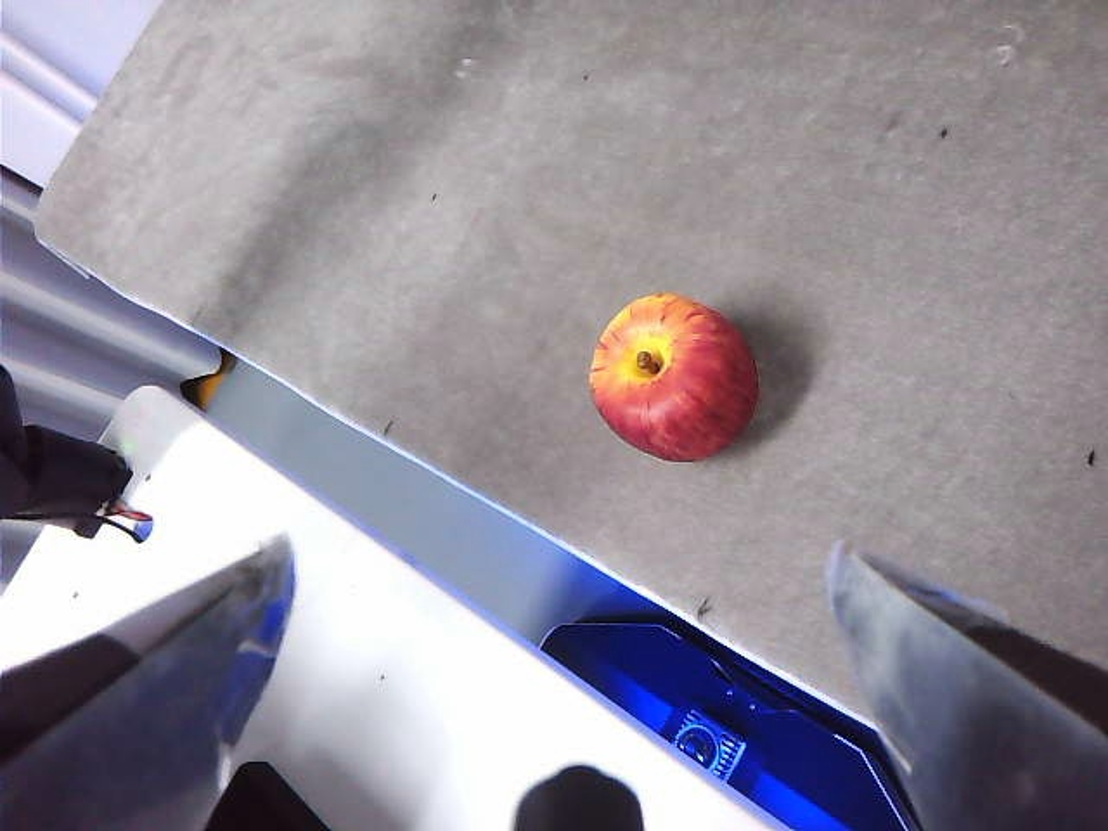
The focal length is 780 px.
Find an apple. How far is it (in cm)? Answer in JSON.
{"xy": [676, 373], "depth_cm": 32.0}
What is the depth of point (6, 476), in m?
0.470
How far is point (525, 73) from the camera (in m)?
0.510
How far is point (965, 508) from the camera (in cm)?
31.2
